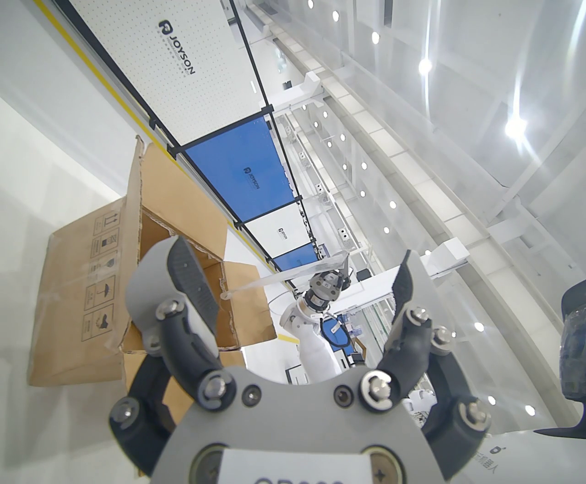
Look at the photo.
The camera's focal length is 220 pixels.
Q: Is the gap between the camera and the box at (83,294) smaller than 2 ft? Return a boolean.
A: true
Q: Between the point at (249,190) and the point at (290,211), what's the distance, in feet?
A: 2.8 ft
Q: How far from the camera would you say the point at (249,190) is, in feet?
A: 9.9 ft
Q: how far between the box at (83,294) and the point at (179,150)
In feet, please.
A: 8.0 ft
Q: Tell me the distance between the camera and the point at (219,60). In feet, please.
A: 5.7 ft
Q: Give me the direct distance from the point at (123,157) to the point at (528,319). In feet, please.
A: 28.8 ft
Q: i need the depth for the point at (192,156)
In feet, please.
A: 7.8 ft
